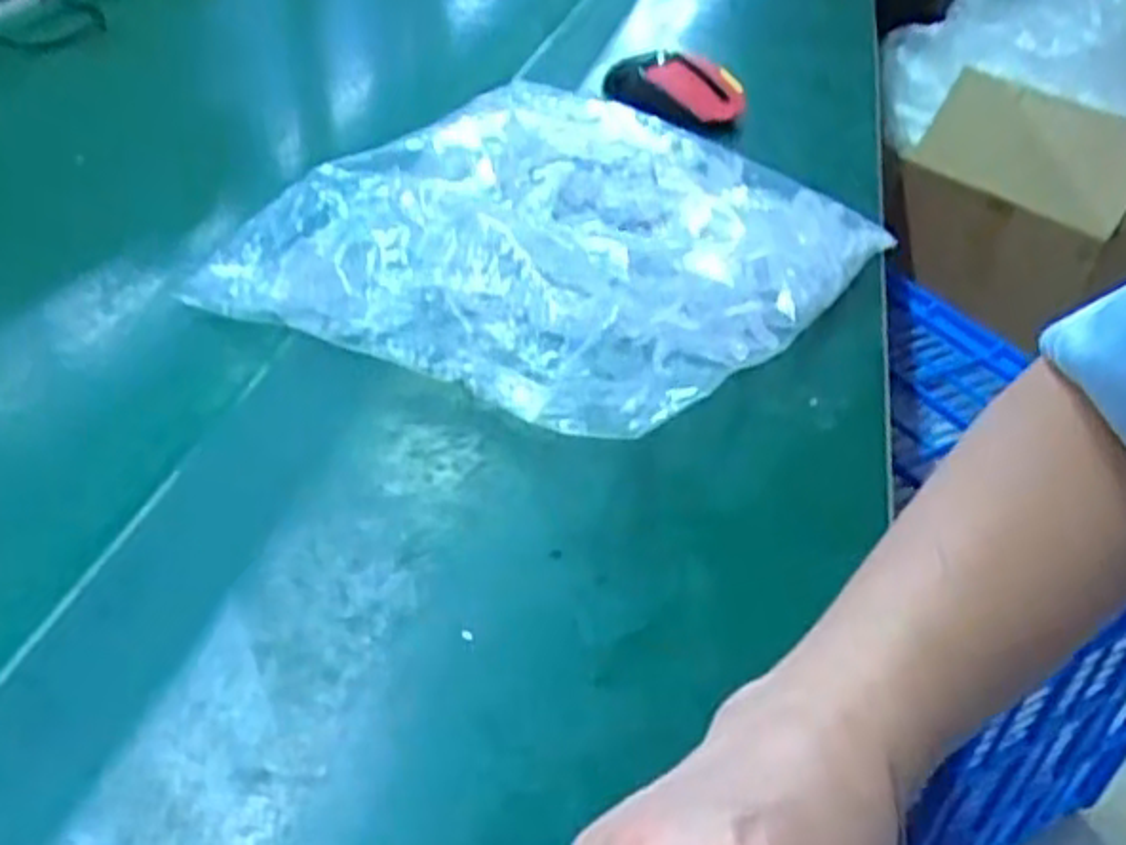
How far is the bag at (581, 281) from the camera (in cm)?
63.8
